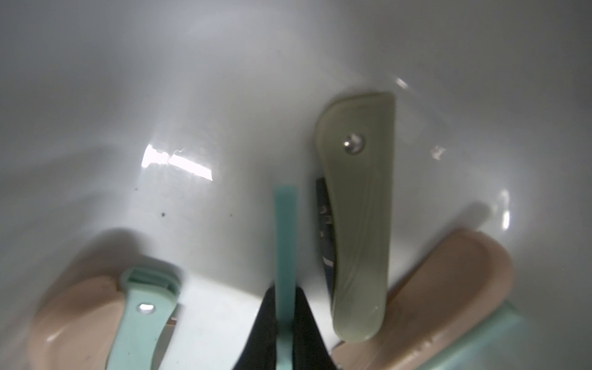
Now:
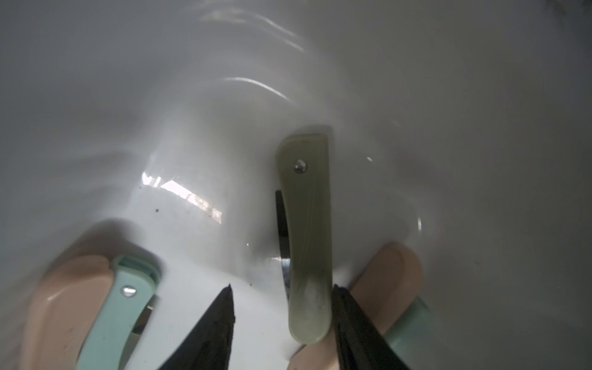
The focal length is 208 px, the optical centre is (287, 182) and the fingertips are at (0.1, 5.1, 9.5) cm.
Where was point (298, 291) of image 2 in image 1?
[346, 293]
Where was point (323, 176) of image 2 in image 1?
[387, 156]
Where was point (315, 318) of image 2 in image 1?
[364, 317]
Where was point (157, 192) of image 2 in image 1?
[160, 193]
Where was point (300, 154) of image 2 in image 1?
[354, 125]
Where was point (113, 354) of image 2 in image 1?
[141, 366]
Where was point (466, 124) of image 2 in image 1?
out of view
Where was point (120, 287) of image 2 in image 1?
[135, 305]
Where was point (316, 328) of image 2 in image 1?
[365, 326]
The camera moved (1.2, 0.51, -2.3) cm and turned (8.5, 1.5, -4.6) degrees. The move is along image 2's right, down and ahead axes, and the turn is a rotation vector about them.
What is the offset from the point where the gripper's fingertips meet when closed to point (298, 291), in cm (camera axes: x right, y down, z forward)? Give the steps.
Same point in image 1: (346, 293)
Lens distortion: small
Without the rotation = (346, 293) rotated by (-8.5, -1.5, 4.6) degrees = (335, 340)
Shift in y = 340 - 291 = 49 px
Pixels from centre = 340 - 182 = 158 px
Depth = (focal length · move down - pixels from centre · move ahead) / shift = (208 · 0.51 - 158 · (-2.3)) / 49 = (106.08 - (-363.4)) / 49 = 469.48 / 49 = 9.6 cm
Right of the camera ≈ 0.5 cm
Down from the camera ≈ 4.7 cm
From the fingertips = (right, down, depth) - fingertips = (0.5, 4.7, 9.6) - (0.1, 5.1, 9.5) = (0.4, -0.4, 0.1) cm
If I closed now, would that point be between the fingertips? yes
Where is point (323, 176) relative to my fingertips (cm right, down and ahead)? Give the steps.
Same point in image 1: (387, 156)
Lens distortion: small
Without the rotation = (387, 156) rotated by (-8.5, -1.5, 4.6) degrees = (380, 195)
Shift in x = 380 - 323 = 57 px
Pixels from centre = 380 - 287 = 93 px
Depth = (focal length · move right - pixels from centre · move ahead) / shift = (208 · 1.2 - 93 · (-2.3)) / 57 = (249.6 - (-213.9)) / 57 = 463.5 / 57 = 8.1 cm
Right of the camera = (x - centre x) · depth / focal length = (323 - 287) · 8.1 / 208 = 1.4 cm
Down from the camera = (y - centre y) · depth / focal length = (176 - 182) · 8.1 / 208 = -0.2 cm
From the fingertips = (right, down, depth) - fingertips = (1.4, -0.2, 8.1) - (0.1, 5.1, 9.5) = (1.3, -5.3, -1.4) cm
If I closed now, would that point be between the fingertips? no
